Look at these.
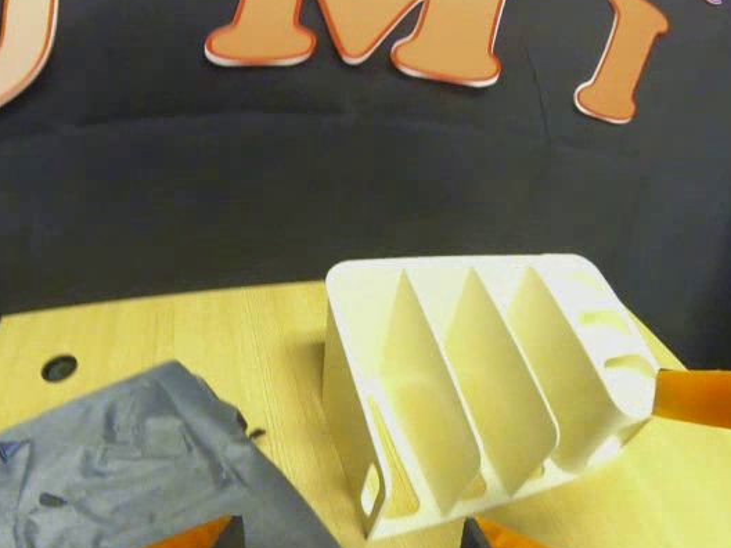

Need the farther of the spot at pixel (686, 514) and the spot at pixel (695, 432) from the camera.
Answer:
spot at pixel (695, 432)
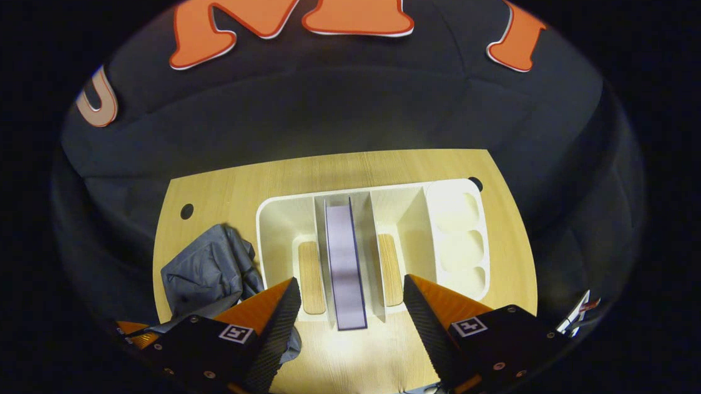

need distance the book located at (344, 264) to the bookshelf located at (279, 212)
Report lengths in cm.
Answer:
16.7
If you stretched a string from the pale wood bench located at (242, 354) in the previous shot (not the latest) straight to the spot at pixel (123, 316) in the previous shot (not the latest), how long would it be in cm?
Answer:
21.5
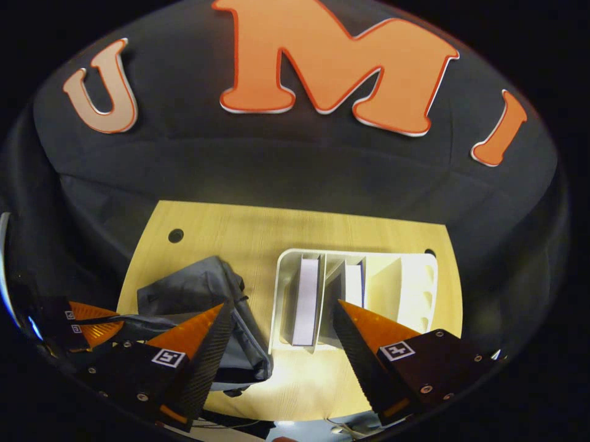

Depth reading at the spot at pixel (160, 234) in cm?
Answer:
55.6
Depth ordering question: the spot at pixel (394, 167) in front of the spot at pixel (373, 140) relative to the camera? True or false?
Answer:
False.
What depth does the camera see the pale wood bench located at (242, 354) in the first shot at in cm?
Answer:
56.4
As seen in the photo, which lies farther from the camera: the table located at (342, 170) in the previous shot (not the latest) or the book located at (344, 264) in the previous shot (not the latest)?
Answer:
table
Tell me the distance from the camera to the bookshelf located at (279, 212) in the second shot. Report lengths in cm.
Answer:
30.8
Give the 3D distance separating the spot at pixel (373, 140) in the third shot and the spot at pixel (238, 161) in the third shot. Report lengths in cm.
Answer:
29.1
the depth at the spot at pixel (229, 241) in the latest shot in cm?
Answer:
56.1
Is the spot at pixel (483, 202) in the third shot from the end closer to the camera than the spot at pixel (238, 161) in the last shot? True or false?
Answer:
False.
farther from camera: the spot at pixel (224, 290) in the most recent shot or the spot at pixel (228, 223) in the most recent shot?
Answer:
spot at pixel (228, 223) in the most recent shot
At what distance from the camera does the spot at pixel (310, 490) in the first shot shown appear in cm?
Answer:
40.0
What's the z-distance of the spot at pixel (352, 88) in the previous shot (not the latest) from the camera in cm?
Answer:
31.4
